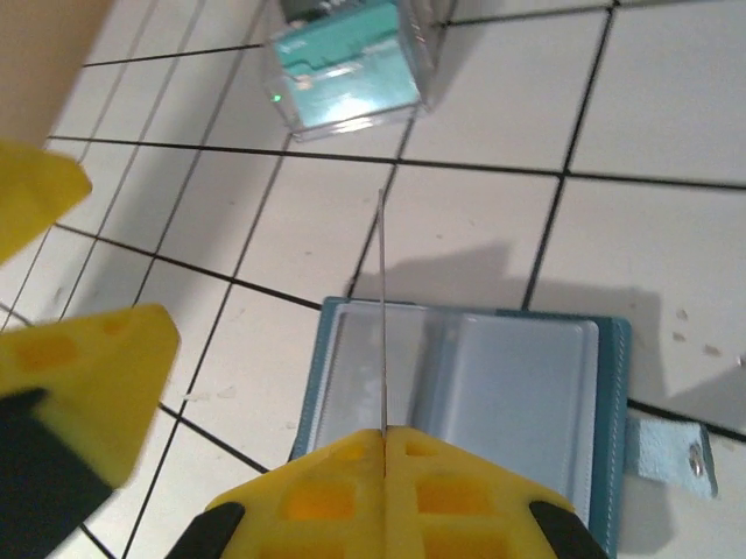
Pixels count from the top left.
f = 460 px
Are the gripper fingertips closer than 8 centimeters to the card holder at (491, 390)? Yes or no?

No

